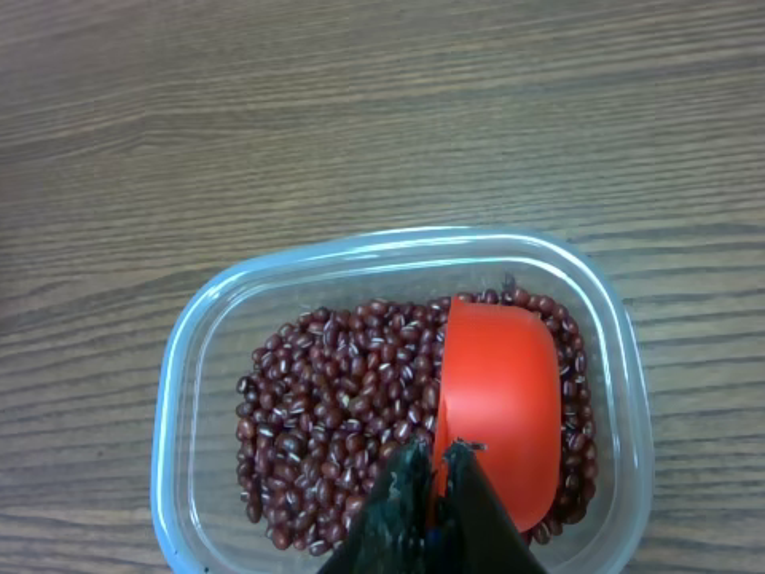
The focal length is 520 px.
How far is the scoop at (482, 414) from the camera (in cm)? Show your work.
Physical span ≈ 2.7 cm
Endpoints: (439, 410), (560, 422)
Span in pixels = √((560 - 439)² + (422 - 410)²) = 122 px
Depth = focal length × physical span / span in pixels = 520 × 2.7 / 122 = 11.5 cm
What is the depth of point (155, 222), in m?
0.290
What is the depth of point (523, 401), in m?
0.110
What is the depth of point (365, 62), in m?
0.291
